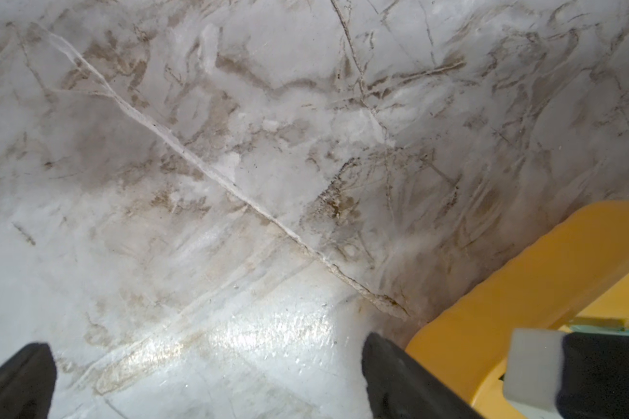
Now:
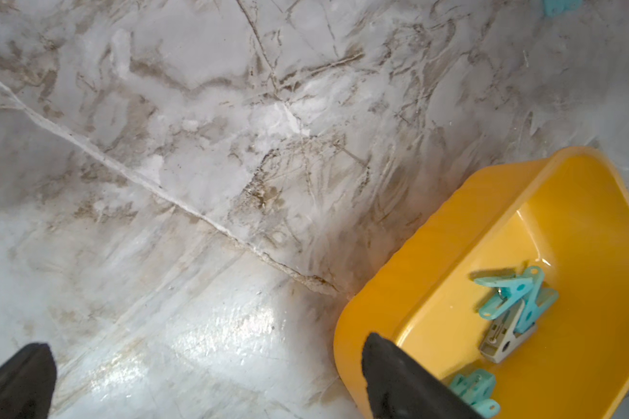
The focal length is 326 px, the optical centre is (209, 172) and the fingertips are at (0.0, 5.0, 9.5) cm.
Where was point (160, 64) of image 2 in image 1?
[246, 61]
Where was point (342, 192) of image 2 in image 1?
[424, 210]
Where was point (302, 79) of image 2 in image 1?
[392, 86]
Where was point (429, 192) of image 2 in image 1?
[525, 222]
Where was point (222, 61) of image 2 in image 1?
[308, 62]
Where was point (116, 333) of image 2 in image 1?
[179, 323]
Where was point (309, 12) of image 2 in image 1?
[407, 14]
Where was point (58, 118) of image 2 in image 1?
[144, 108]
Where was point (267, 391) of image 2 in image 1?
[322, 406]
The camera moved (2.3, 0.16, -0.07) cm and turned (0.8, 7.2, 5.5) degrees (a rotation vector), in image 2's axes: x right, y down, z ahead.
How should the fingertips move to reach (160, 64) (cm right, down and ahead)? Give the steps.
Same point in image 1: (246, 61)
Lens distortion: small
Corrected for the turn = (246, 61) rotated by (-0.8, -7.2, -5.5) degrees = (194, 65)
Shift in x = 194 - 160 = 34 px
Pixels from centre = 194 - 209 = -15 px
Depth = (focal length · move right - pixels from centre · move ahead) / shift = (326 · 2.3 - (-15) · (-0.07)) / 34 = (749.8 - 1.05) / 34 = 748.75 / 34 = 22.0 cm
Right of the camera ≈ -3.3 cm
Down from the camera ≈ -6.8 cm
From the fingertips = (right, down, depth) - fingertips = (-3.3, -6.8, 22.0) - (0.0, 5.0, 9.5) = (-3.3, -11.8, 12.5) cm
Between the fingers? no
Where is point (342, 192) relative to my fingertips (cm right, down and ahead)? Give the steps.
Same point in image 1: (424, 210)
Lens distortion: small
Corrected for the turn = (424, 210) rotated by (-0.8, -7.2, -5.5) degrees = (372, 194)
Shift in x = 372 - 342 = 30 px
Pixels from centre = 372 - 209 = 163 px
Depth = (focal length · move right - pixels from centre · move ahead) / shift = (326 · 2.3 - 163 · (-0.07)) / 30 = (749.8 - (-11.41)) / 30 = 761.21 / 30 = 25.4 cm
Right of the camera ≈ 10.4 cm
Down from the camera ≈ 1.4 cm
From the fingertips = (right, down, depth) - fingertips = (10.4, 1.4, 25.4) - (0.0, 5.0, 9.5) = (10.4, -3.6, 15.9) cm
Between the fingers? no
